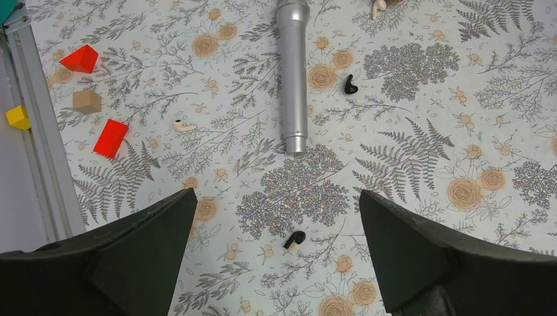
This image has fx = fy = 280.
- The wooden cube at 87,101 to the yellow cube at 18,118, how far, in inches?
- ~5.9 inches.
- Compared with the yellow cube at 18,118, is the spot at pixel 497,197 closer to the camera? Reply YES or NO.
- YES.
- How far back from the lens is the silver microphone at 292,73, in inches?
- ~14.5 inches.
- What depth does the camera see the wooden cube at 87,101 at, in inches?
- ~15.3 inches.
